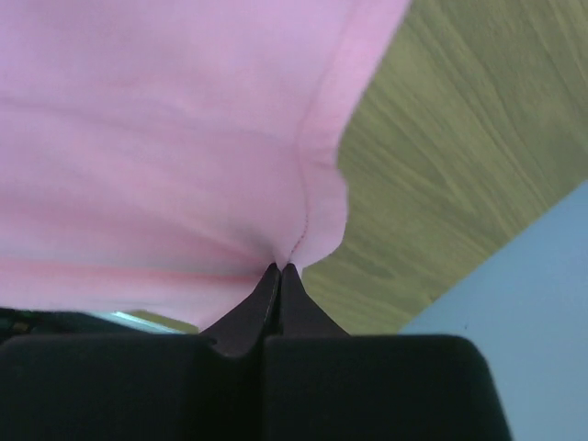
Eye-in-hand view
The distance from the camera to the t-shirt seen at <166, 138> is 16.5 centimeters.
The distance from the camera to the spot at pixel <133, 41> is 14.3 centimeters.
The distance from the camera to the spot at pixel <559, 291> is 27.1 centimeters.
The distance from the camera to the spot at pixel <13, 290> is 18.0 centimeters.
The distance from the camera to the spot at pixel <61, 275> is 18.3 centimeters.
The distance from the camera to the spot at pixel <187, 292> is 19.5 centimeters.
